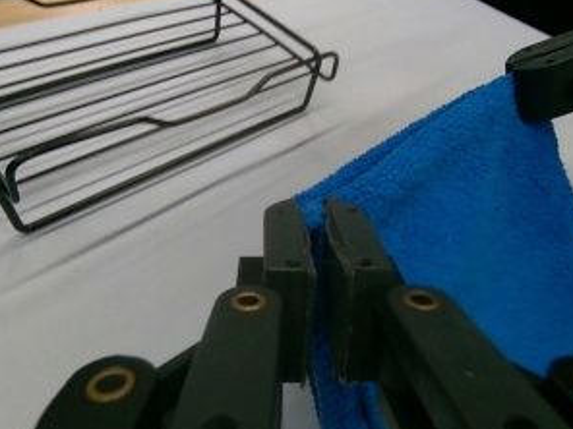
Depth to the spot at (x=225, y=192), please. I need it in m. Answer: 0.236 m
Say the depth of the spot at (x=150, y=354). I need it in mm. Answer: 171 mm
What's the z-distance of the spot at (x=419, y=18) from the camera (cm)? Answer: 44.3 cm
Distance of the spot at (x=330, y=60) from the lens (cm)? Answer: 35.2 cm
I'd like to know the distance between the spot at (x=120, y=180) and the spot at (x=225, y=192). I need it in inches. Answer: 2.3 in
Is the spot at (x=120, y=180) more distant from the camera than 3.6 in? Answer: yes
